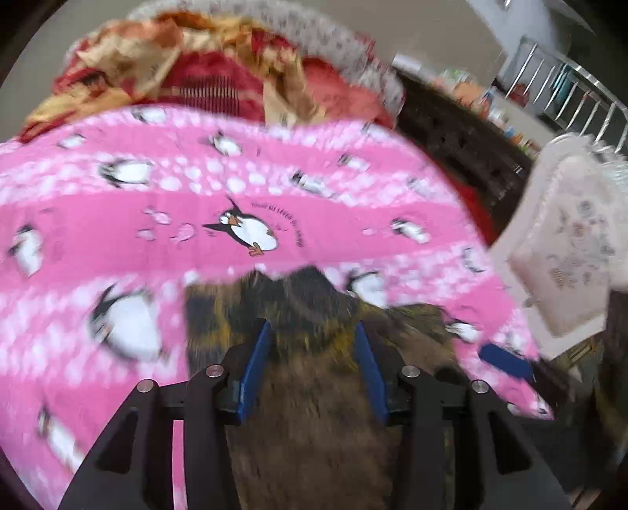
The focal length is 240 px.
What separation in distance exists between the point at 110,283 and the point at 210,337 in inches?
2.99

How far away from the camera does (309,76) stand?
0.589 metres

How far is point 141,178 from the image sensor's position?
15.2cm

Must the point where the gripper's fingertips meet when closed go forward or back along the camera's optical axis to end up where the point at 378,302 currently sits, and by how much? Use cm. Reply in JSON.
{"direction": "forward", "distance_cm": 7.4}

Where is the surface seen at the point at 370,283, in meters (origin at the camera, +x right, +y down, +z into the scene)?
(0.050, 0.016, 0.208)

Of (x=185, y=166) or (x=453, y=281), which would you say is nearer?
(x=185, y=166)

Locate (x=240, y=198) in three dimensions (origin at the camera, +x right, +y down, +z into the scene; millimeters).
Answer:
(-60, -55, 188)

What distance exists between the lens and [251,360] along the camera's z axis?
0.080 metres

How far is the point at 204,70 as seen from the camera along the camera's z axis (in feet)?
1.252

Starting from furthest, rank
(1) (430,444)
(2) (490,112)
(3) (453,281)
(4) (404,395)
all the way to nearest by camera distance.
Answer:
(2) (490,112)
(3) (453,281)
(4) (404,395)
(1) (430,444)

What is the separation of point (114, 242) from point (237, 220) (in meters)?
0.091

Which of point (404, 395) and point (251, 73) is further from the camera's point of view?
point (251, 73)

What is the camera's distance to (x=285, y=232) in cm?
18.4

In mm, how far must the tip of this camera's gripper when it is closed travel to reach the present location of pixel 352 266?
89

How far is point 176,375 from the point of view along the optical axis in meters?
0.111

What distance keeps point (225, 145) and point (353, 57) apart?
2.605 ft

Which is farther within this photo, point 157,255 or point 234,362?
point 157,255

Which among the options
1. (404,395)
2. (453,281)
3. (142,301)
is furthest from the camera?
(453,281)

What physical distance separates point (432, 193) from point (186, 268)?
13.88 inches

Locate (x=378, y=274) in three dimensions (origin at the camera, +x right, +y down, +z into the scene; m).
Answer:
(0.059, 0.008, 0.216)

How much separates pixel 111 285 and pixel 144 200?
0.070m

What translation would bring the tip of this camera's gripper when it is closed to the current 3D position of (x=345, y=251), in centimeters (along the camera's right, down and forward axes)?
(2.8, -4.6, 7.8)

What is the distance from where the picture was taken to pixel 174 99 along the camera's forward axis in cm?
37.9

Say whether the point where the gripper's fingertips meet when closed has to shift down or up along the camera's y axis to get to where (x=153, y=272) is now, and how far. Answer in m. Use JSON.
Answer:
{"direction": "up", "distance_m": 0.030}

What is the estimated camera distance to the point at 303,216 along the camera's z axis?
0.668 ft

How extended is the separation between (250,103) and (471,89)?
1.295 m

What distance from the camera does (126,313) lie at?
0.109 meters
